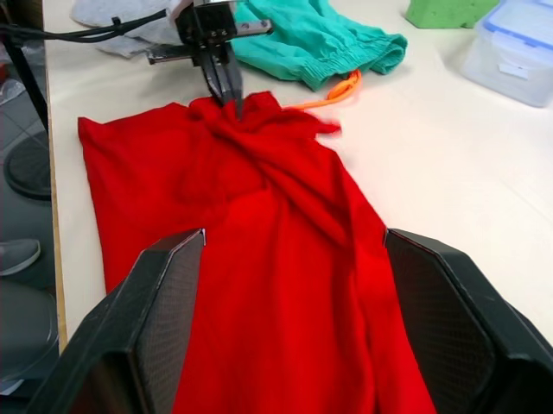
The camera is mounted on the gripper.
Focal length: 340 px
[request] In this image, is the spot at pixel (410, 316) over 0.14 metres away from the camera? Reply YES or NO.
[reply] NO
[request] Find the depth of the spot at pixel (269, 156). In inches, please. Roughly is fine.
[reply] roughly 12 inches
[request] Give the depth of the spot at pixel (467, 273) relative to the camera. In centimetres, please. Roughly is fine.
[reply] roughly 7 centimetres
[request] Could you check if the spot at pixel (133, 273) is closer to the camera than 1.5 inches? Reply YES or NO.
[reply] NO
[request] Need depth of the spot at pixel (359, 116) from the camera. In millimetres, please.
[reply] roughly 382 millimetres
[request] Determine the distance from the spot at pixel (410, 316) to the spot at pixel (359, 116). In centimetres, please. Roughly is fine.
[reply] roughly 33 centimetres
